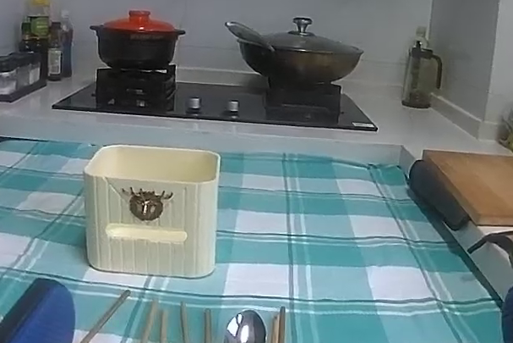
> Width of the cream utensil box at (151, 204) please. Measure in centimeters.
15.2 centimeters
> Depth to the wooden cutting board, please. Measure in centimeters.
75.0 centimeters
> Which sits in front relative to the camera, the cream utensil box at (151, 204) or the small steel spoon at (245, 334)?
The small steel spoon
